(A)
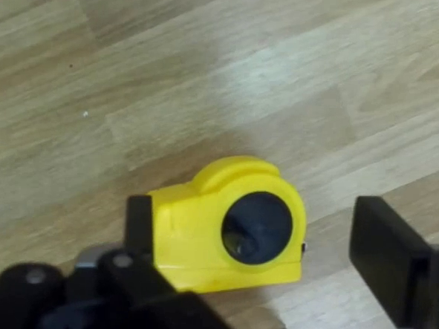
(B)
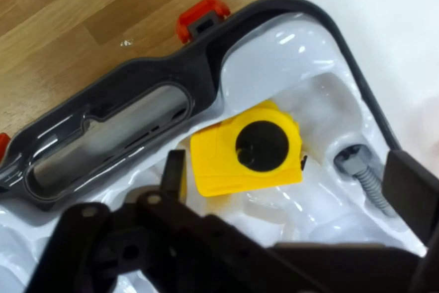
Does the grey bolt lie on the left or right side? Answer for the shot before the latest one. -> left
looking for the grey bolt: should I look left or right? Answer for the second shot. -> right
